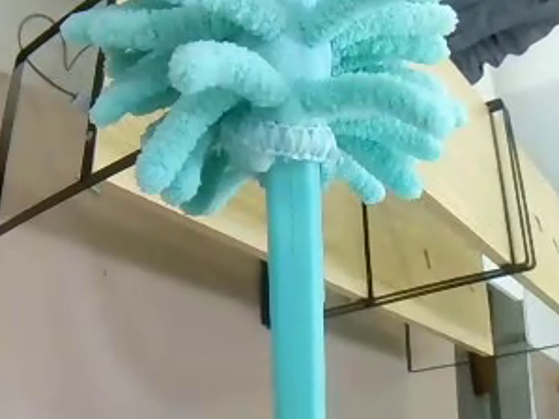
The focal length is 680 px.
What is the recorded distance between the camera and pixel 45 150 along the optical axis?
0.668 meters

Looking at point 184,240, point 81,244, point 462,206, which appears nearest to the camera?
point 462,206

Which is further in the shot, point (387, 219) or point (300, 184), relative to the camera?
point (387, 219)

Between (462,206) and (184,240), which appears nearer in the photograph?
(462,206)

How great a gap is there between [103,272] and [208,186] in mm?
576

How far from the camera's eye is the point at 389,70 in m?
0.138

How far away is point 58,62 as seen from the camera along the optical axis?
713 mm

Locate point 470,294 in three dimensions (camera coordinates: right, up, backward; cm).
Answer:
(30.4, -13.1, -104.6)

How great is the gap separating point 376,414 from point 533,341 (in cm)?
128.6

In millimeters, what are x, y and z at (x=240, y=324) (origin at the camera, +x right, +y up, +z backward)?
(-49, -142, -836)

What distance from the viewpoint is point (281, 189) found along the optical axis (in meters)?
0.131

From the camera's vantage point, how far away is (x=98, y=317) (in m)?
0.664

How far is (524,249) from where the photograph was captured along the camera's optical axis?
27.35 inches

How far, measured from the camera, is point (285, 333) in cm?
12.9

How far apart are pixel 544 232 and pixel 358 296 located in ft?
0.880

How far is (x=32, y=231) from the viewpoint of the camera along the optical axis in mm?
629

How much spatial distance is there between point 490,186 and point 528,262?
3.55 inches

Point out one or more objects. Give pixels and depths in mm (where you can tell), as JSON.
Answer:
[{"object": "fluffy teal duster", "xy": [262, 19], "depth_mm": 125}, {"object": "shelves", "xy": [440, 244]}]
